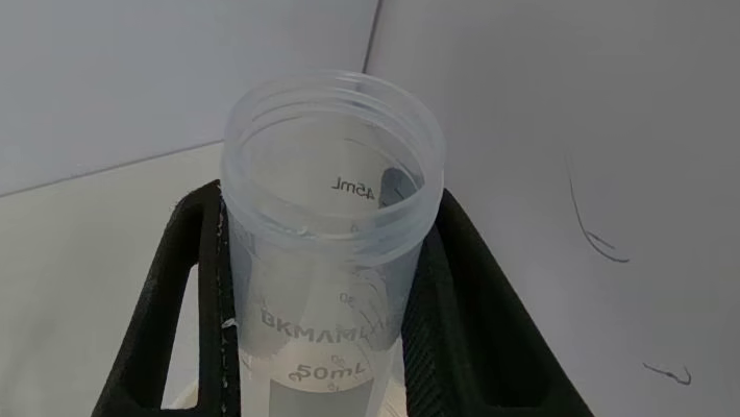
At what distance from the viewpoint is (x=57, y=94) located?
0.827 ft

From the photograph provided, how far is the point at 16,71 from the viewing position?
0.770 ft

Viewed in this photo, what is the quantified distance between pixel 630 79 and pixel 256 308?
0.350ft

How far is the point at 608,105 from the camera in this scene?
0.615 feet

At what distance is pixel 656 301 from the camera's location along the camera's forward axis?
0.191 metres

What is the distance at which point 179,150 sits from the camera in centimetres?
31.5

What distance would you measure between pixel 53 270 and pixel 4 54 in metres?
0.094

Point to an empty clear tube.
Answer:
(331, 263)

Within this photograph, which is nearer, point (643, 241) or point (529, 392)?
point (529, 392)

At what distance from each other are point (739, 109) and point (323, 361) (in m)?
0.101

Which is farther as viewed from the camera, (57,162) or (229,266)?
(57,162)

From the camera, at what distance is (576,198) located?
0.210 meters

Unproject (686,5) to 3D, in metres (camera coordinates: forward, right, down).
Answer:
(0.158, 0.066, -0.043)

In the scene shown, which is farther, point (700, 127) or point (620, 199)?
point (620, 199)

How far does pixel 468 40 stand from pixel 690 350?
118mm

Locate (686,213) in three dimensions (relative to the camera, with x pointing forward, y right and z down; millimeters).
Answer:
(174, 73, 1)

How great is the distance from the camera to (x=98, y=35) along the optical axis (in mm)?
238

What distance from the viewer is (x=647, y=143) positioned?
0.179 meters
